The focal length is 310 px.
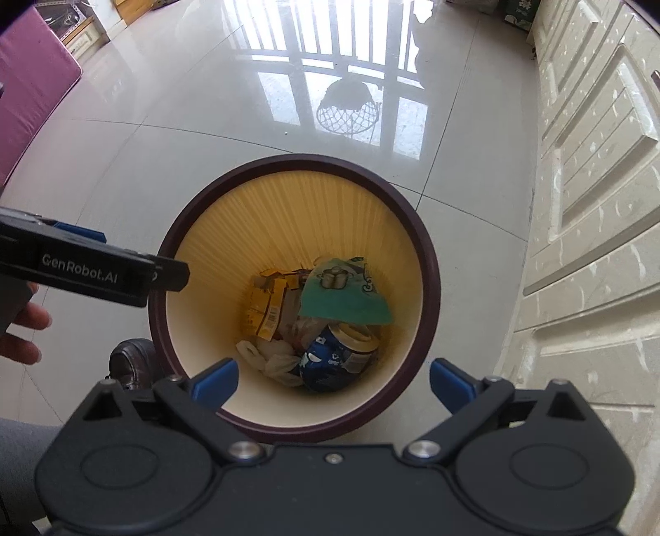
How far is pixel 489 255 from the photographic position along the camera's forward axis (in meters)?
0.50

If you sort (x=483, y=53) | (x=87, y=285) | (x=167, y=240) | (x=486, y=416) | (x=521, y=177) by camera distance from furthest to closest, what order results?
(x=483, y=53), (x=521, y=177), (x=167, y=240), (x=87, y=285), (x=486, y=416)

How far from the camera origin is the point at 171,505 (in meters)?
0.04

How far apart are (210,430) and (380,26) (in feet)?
3.65

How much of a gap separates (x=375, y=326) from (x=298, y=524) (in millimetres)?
336

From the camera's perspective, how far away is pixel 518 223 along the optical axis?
51.4cm

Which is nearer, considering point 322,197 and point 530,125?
point 322,197

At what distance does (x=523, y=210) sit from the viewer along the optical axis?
0.52 meters

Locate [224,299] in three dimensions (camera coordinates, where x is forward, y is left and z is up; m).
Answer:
(0.358, 0.139, -0.017)

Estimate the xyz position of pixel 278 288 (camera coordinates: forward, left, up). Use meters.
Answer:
(0.401, 0.078, -0.003)

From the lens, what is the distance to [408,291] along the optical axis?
0.28m

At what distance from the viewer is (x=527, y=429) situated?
56 mm

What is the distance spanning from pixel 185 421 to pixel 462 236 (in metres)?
0.53

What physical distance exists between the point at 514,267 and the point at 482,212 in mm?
120

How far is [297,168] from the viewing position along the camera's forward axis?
270 millimetres

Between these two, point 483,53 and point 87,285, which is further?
point 483,53

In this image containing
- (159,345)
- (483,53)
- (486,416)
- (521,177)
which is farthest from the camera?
(483,53)

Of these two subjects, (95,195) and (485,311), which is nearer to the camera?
(485,311)

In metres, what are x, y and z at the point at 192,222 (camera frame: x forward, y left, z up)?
(0.265, 0.139, 0.061)

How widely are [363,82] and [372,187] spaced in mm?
568

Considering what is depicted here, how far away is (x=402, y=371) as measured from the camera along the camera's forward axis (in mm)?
212

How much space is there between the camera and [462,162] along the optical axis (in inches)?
21.91

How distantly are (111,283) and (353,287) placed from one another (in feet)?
0.93
